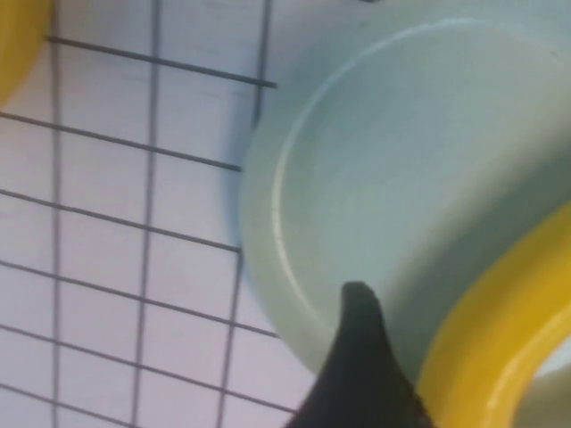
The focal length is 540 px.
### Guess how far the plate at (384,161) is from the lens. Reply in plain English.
The photo places the plate at (384,161) at a depth of 23.5 centimetres.

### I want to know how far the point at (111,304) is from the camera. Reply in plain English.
The camera sees the point at (111,304) at a depth of 28.8 centimetres.

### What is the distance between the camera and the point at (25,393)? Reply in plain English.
The range from the camera to the point at (25,393) is 31.4 centimetres.

